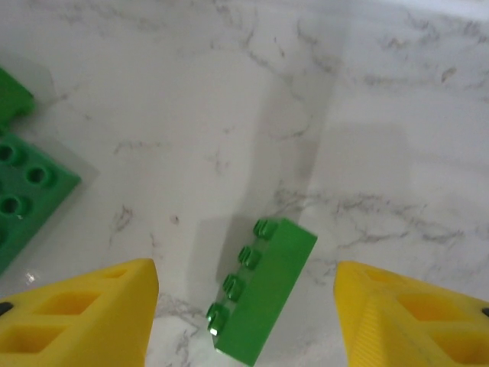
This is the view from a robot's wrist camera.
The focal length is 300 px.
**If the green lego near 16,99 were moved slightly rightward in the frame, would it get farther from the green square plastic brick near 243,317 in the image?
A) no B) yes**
A) no

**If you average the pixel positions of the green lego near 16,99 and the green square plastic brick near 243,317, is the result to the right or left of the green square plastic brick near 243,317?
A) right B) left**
B) left

